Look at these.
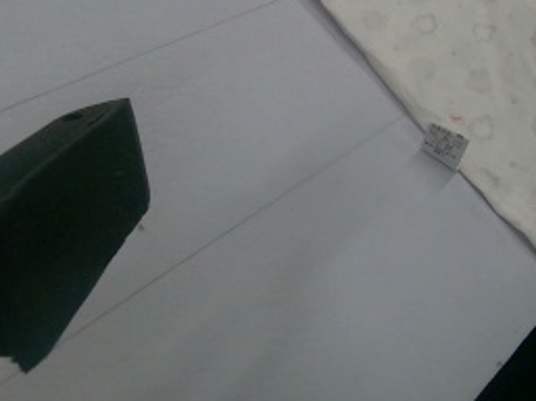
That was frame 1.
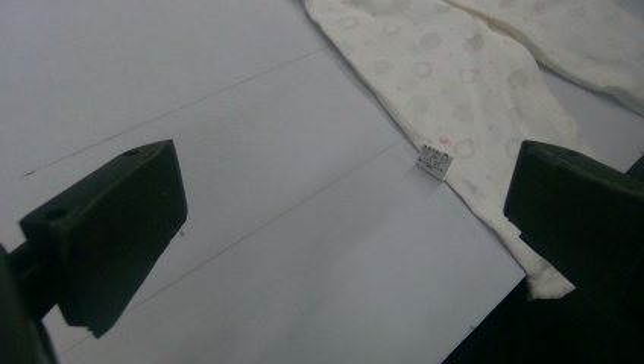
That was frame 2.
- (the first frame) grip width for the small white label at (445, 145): 0.019 m
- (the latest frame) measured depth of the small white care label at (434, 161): 0.197 m
